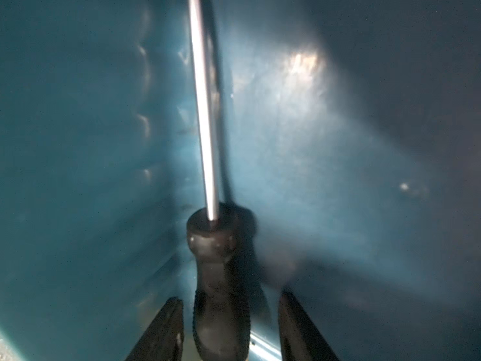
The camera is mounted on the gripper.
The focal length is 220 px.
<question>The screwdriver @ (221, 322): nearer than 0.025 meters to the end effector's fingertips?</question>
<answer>Yes.</answer>
